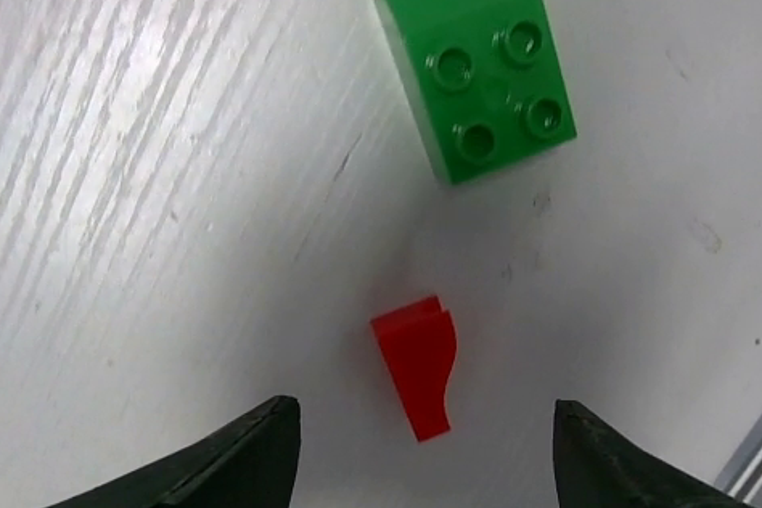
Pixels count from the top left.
If the photo is trimmed a little at a time from the top, which of the green lego near (463, 15) or the red arched lego near (417, 340) gets cut off first? The green lego
With scissors working up from the picture's bottom, which of the red arched lego near (417, 340) or the green lego near (463, 15) do they reach first? The red arched lego
